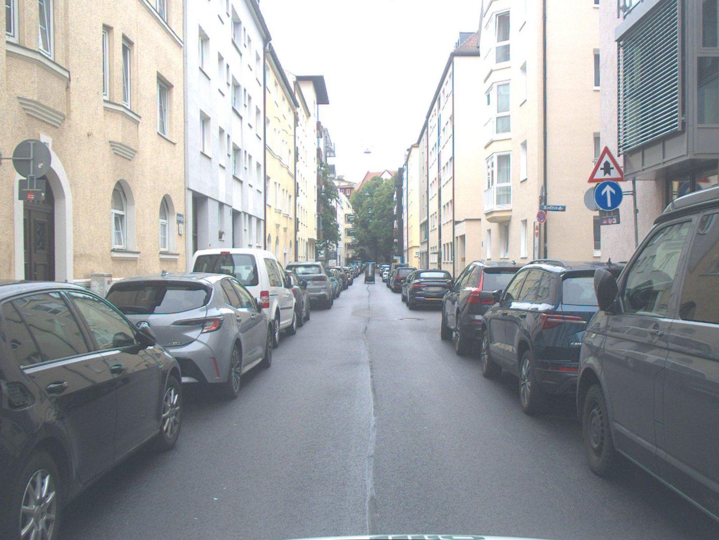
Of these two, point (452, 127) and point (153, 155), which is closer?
point (153, 155)

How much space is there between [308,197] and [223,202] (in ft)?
140

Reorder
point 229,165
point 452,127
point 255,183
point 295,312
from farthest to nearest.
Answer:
point 452,127 > point 255,183 > point 229,165 > point 295,312

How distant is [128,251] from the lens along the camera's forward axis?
1800cm

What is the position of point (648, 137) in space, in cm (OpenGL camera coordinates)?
(598, 261, -1478)

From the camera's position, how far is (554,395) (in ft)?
26.3

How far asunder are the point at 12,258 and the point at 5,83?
268 centimetres

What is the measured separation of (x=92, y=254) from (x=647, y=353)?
1315 cm

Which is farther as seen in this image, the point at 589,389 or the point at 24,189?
the point at 24,189

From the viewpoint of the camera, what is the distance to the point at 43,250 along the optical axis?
45.5 feet

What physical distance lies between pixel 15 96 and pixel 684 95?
10908 millimetres

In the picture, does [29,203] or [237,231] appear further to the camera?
[237,231]

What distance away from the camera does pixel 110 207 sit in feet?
54.5

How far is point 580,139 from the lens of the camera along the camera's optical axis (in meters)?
25.0

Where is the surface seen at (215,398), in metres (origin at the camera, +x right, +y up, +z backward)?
(-1.65, -1.40, -8.37)

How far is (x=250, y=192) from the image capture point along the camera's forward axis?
117 feet

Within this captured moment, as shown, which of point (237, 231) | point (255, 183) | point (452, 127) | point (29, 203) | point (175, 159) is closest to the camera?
point (29, 203)

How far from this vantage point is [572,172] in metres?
24.9

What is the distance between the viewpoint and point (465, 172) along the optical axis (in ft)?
155

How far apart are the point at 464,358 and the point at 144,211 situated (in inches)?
408

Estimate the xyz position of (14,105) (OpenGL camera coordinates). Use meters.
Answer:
(-5.67, 2.58, -12.17)

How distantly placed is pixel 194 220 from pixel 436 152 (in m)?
40.8

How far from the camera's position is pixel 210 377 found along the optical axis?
8071 millimetres
